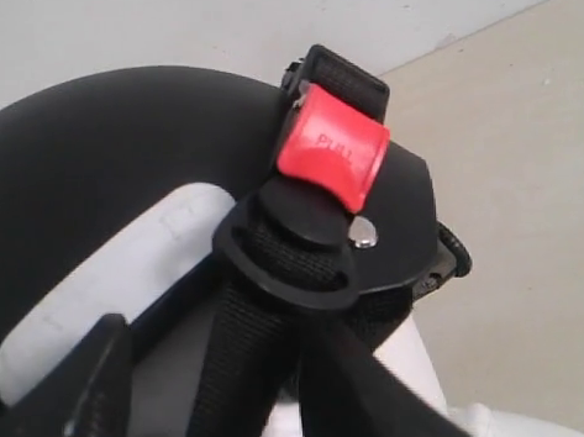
Input: If you cropped rows off the bottom of the photo one at a time, which of the black woven strap at pixel <235, 404> or the red plastic buckle at pixel <330, 152> would disappear first?
Output: the black woven strap
Input: Numbering the items starting from the image's right edge, which gets number 1, the black woven strap at pixel <235, 404> or the red plastic buckle at pixel <330, 152>?
Output: the red plastic buckle
Input: If the image were flipped left-to-right, on which side of the black woven strap at pixel <235, 404> would the red plastic buckle at pixel <330, 152> be, right or left?
Output: left
